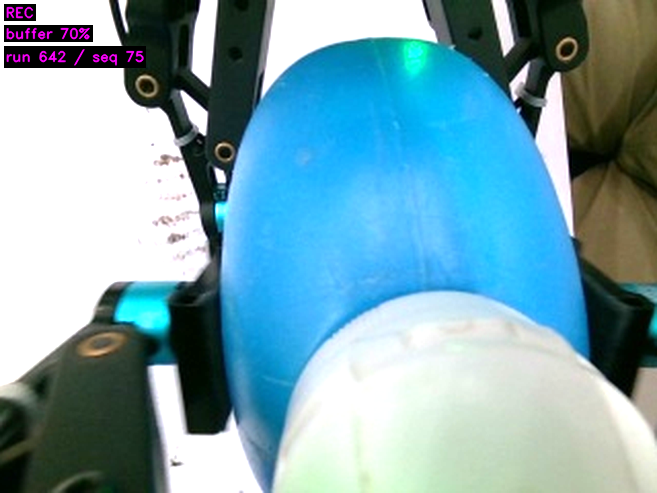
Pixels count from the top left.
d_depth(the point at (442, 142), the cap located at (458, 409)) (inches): 1.0
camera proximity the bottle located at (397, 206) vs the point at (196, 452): bottle located at (397, 206)
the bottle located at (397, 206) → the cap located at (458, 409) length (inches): 1.3
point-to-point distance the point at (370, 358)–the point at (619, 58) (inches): 17.7
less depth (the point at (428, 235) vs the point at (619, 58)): point at (428, 235)
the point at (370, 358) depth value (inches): 2.2
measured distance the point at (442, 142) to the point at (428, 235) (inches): 0.7
